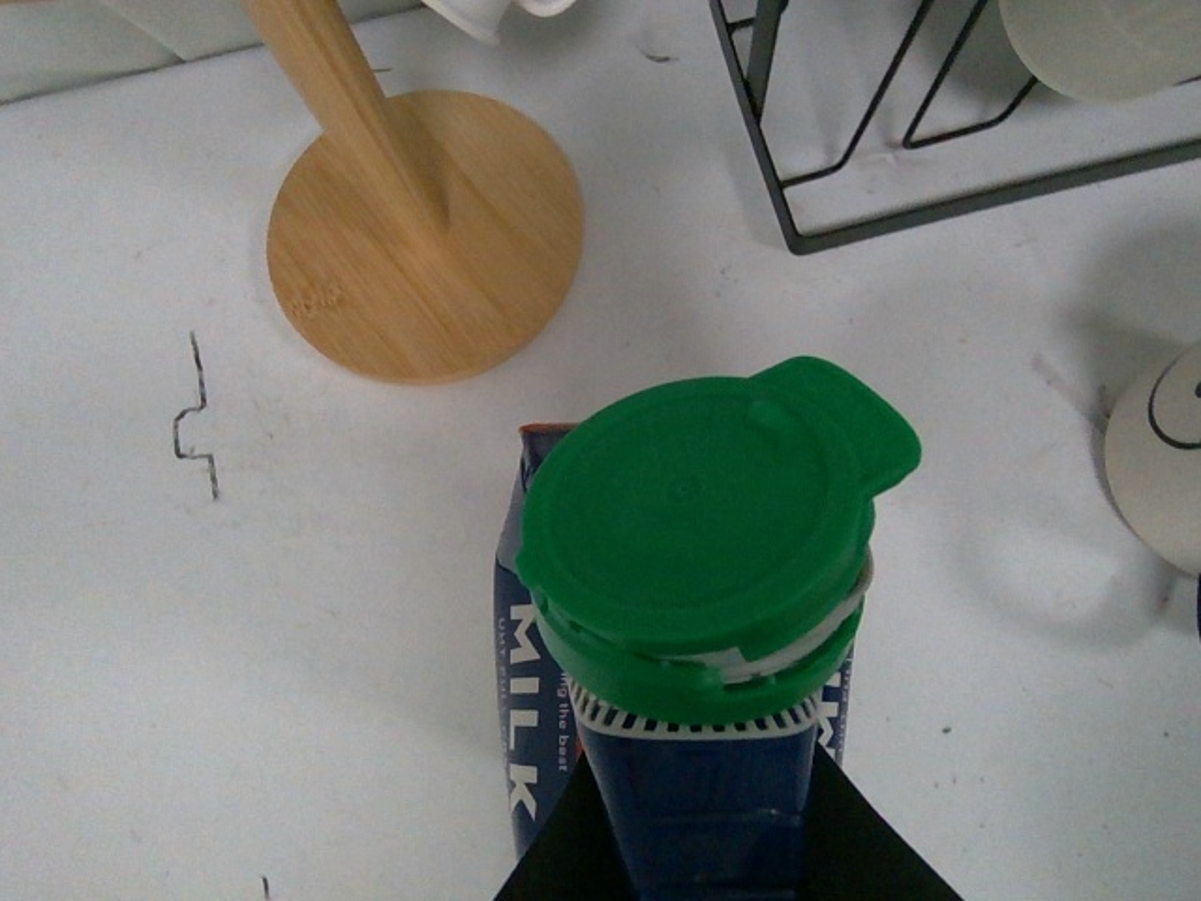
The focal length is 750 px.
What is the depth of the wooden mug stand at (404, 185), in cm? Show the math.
Physical span ≈ 12.0 cm
Edge pixels: (276, 198), (571, 170)
Apparent span = √((571 − 276)² + (198 − 170)²) = 296 px
Distance = focal length × physical span ÷ apparent span = 750 × 12.0 ÷ 296 = 30.4 cm
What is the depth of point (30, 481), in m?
0.30
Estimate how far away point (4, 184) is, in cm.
32.6
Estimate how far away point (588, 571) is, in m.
0.06
